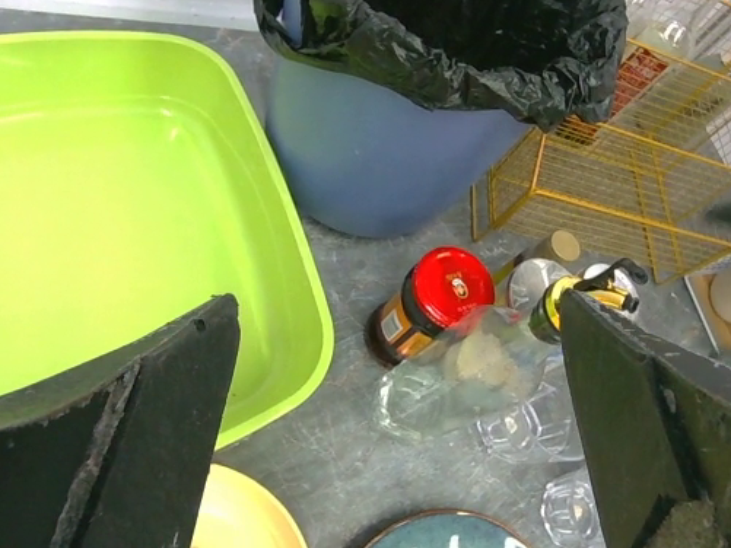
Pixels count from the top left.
> In comparison with the green tub at 110,193, is the bottle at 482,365 positioned left or right in the photo?
(A) right
(B) left
A
> In the wrist camera image, does the green tub at 110,193 need to be moved right or left to be at the red-lidded jar?
(A) right
(B) left
A
> Tell me whether the bottle needs to go down or up in the image to reach the green tub at 110,193.
(A) up
(B) down
A
> Hey, if I nudge the gripper 600 mm forward, are the fingertips going to end up short of the green tub at 110,193?
(A) Yes
(B) No
B
> To be placed on the green tub at 110,193, does the red-lidded jar have to go down or up in the frame?
(A) down
(B) up
B
